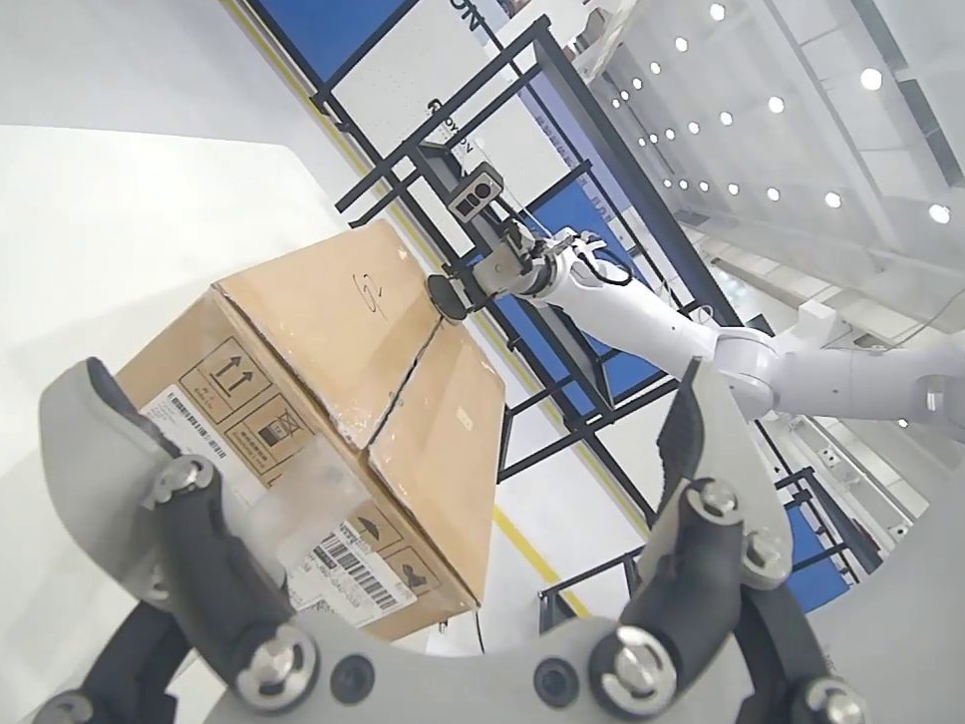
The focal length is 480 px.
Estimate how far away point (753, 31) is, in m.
5.065
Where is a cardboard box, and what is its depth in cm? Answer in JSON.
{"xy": [331, 340], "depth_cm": 29.5}
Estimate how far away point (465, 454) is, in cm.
36.9
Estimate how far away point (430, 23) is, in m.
2.714
